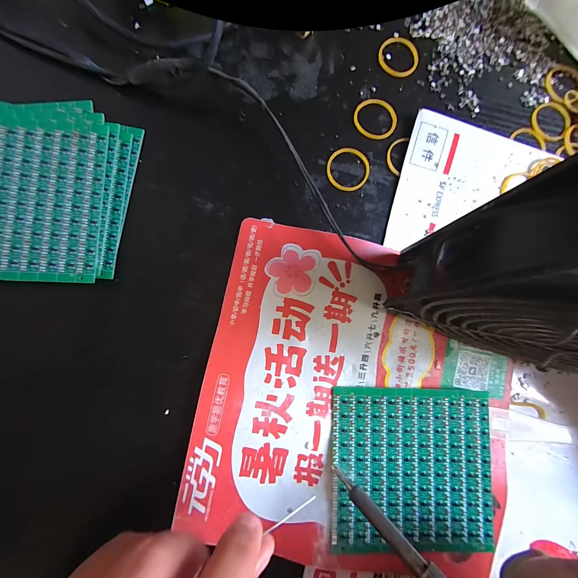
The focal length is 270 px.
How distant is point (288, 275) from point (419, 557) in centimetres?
15.9

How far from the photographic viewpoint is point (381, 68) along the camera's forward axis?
20.0cm

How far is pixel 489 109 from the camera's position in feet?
0.670

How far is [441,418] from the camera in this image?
6.81 inches

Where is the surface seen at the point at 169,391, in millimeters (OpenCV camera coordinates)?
(-73, 63, 166)

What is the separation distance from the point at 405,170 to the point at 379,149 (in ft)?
0.077

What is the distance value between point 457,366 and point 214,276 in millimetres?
171

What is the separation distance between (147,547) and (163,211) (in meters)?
0.167

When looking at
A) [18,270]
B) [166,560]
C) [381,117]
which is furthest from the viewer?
[381,117]

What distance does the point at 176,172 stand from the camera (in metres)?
0.178

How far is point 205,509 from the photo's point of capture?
160mm

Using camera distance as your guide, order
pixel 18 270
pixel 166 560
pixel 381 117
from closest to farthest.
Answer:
pixel 166 560 → pixel 18 270 → pixel 381 117

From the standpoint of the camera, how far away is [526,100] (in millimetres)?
208

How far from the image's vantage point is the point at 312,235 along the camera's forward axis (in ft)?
0.583

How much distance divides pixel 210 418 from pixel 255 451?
3.4 centimetres

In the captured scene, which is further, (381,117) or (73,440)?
(381,117)

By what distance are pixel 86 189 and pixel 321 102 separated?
0.535 ft

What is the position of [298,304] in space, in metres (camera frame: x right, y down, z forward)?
(0.006, 0.010, 0.176)

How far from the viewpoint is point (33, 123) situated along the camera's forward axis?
158 millimetres

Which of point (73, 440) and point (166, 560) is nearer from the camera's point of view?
point (166, 560)

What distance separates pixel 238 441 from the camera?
0.163 m

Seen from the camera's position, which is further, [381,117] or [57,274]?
[381,117]

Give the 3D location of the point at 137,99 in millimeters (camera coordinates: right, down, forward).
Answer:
(-101, -126, 181)
